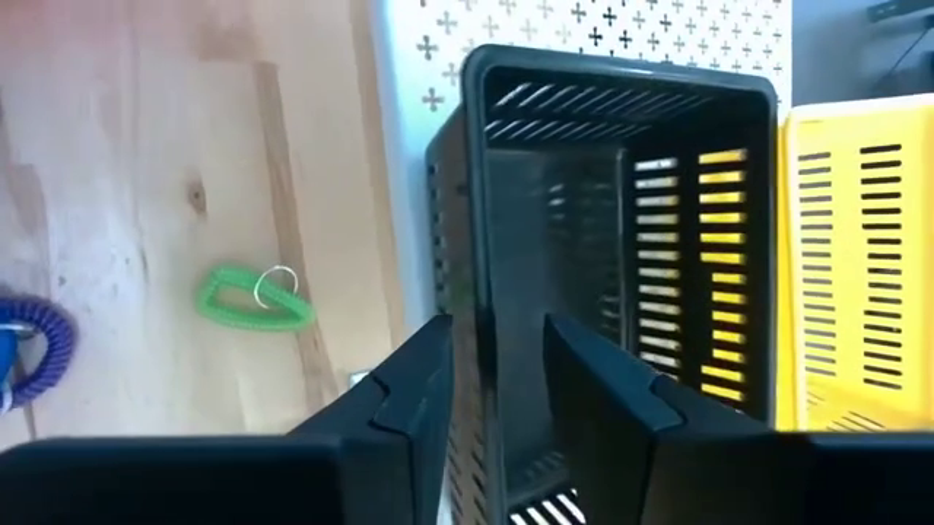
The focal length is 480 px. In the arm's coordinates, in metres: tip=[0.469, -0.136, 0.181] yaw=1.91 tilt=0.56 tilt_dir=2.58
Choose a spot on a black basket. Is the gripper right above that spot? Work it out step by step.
Black basket: pixel (601, 155)
Going straight down, the gripper lands at: (340, 284)
Error right in the picture ≈ 0.073 m
Error up in the picture ≈ 0.058 m
Picture right, in the arm's axes = (cos(yaw), sin(yaw)) = (cos(1.91), sin(1.91)) = (-0.333, 0.943)
Picture up, in the arm's axes = (-sin(yaw), cos(yaw)) = (-0.943, -0.333)
Move = error right * picture right + error up * picture up = 0.073 * (-0.333, 0.943) + 0.058 * (-0.943, -0.333) = (-0.079, 0.050) m
Goal = tip + move = (0.469, -0.136) + (-0.079, 0.050) = (0.390, -0.086) m
Distance to move = sqrt((-0.079)^2 + 0.050^2) = 0.093 m
Lined up (within 0.02 m)? 0.093 >= 0.02, so no
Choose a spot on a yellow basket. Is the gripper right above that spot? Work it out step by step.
Yellow basket: pixel (857, 175)
Going straight down, the gripper lands at: (340, 284)
Error right in the picture ≈ 0.201 m
Error up in the picture ≈ 0.054 m
Picture right, in the arm's axes = (cos(yaw), sin(yaw)) = (cos(1.91), sin(1.91)) = (-0.333, 0.943)
Picture up, in the arm's axes = (-sin(yaw), cos(yaw)) = (-0.943, -0.333)
Move = error right * picture right + error up * picture up = 0.201 * (-0.333, 0.943) + 0.054 * (-0.943, -0.333) = (-0.118, 0.172) m
Goal = tip + move = (0.469, -0.136) + (-0.118, 0.172) = (0.351, 0.036) m
Distance to move = sqrt((-0.118)^2 + 0.172^2) = 0.209 m
Lined up (within 0.02 m)? 0.209 >= 0.02, so no
